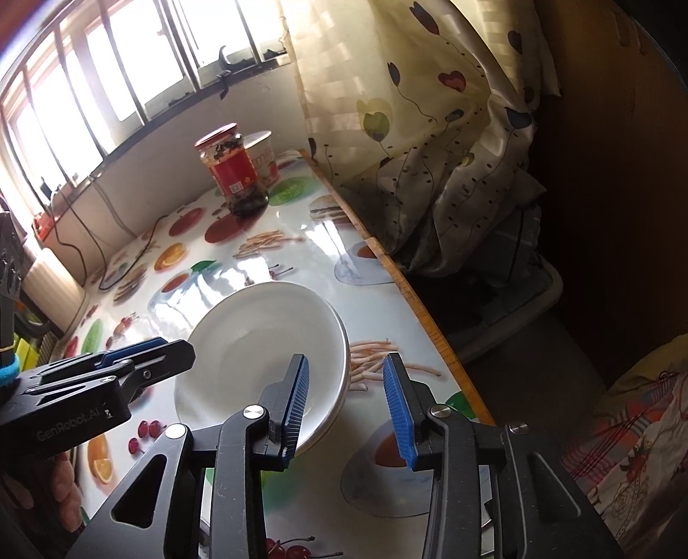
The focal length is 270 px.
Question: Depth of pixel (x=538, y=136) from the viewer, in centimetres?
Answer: 49.3 cm

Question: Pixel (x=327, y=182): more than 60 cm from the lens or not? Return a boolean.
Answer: False

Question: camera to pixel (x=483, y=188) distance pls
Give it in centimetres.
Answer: 34.4 cm

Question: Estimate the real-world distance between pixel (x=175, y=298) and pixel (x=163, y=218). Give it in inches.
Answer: 14.2 in

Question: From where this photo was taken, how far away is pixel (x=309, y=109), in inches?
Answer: 15.8 in

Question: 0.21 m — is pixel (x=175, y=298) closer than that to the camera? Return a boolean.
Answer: False

